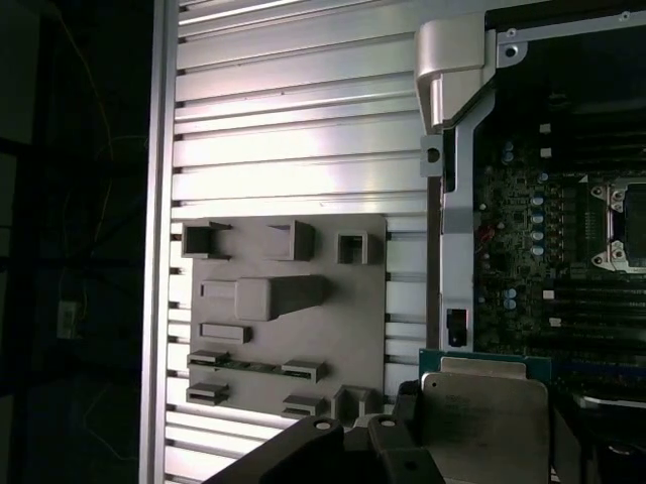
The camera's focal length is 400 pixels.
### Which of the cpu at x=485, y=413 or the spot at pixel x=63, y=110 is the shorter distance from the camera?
The cpu at x=485, y=413

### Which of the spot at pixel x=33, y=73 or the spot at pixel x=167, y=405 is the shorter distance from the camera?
The spot at pixel x=167, y=405

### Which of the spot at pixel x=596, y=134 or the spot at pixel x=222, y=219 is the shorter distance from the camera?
The spot at pixel x=596, y=134

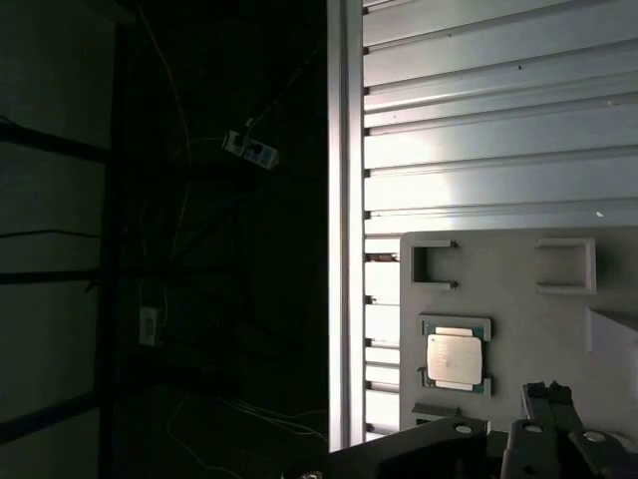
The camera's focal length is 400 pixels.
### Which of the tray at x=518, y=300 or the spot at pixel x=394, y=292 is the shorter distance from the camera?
The tray at x=518, y=300

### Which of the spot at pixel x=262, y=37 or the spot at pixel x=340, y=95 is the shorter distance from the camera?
The spot at pixel x=340, y=95

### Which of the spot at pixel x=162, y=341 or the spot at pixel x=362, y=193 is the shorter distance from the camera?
The spot at pixel x=362, y=193

